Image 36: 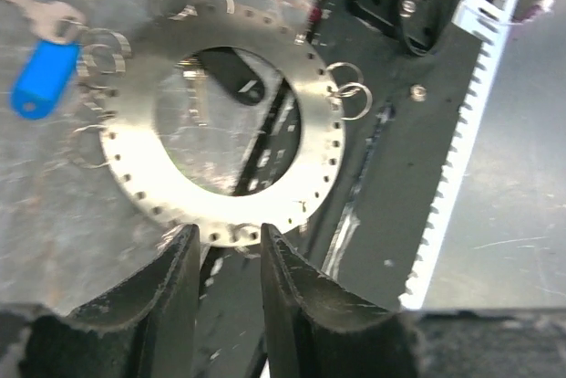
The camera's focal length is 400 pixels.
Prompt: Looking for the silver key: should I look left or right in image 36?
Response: left

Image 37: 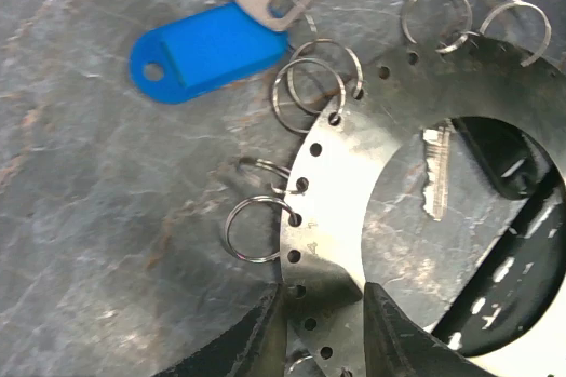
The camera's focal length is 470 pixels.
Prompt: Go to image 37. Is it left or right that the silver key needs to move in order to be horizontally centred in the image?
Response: left

